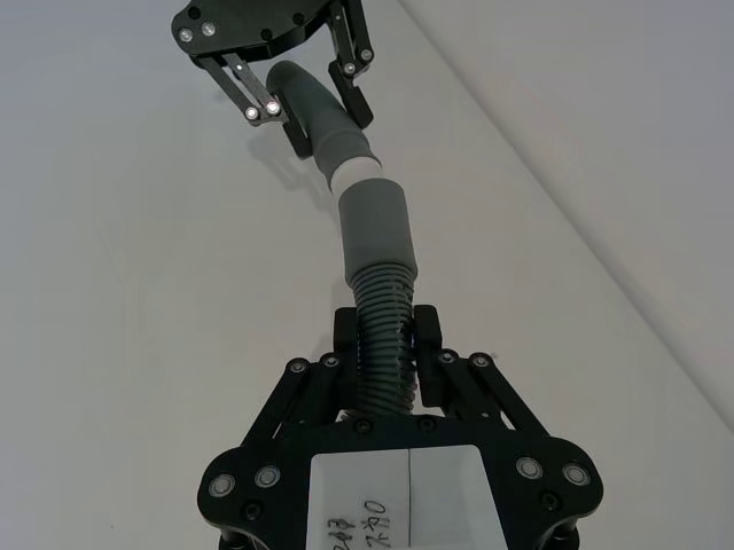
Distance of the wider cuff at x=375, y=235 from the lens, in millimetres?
177 mm
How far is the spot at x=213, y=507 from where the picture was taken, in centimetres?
9.7 cm
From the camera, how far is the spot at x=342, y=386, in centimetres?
14.8 cm
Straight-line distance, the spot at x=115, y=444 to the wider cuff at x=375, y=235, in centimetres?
17.2 cm
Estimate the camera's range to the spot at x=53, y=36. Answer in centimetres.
36.4 cm
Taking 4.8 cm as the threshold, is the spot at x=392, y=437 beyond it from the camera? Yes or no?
yes
